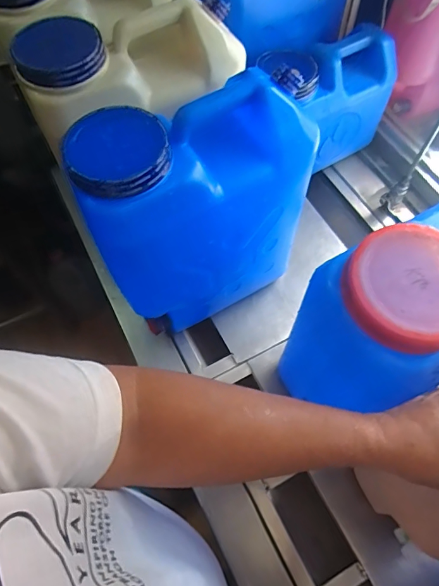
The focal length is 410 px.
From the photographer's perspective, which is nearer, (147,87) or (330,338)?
(330,338)

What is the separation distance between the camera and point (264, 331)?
813 millimetres

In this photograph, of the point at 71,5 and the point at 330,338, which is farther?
the point at 71,5

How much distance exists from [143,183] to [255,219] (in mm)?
181

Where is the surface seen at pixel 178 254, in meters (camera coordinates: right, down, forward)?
(-0.053, -0.050, 0.541)

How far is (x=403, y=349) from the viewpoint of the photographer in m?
0.368

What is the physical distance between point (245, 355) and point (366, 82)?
0.591 metres

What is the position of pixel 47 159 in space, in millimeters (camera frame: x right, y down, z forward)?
(-487, -378, 1166)

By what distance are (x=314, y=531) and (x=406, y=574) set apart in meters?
0.145

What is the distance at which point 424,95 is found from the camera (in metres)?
0.974

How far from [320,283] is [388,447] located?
0.180 metres

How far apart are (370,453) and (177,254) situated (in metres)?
0.324

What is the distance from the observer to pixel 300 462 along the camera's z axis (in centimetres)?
33.8

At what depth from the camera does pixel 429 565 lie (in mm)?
631

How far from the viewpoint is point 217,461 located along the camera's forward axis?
0.318 meters

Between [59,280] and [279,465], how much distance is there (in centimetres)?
116.6

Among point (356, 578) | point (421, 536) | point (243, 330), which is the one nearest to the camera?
point (421, 536)

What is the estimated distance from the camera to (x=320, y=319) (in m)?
0.490

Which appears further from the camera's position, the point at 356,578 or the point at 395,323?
the point at 356,578

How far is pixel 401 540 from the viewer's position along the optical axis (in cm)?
61.8

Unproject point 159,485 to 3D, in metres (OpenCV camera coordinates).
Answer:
(-0.046, 0.148, 0.317)

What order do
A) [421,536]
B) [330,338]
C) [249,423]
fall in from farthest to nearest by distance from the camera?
[421,536], [330,338], [249,423]

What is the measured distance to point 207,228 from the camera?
1.721ft
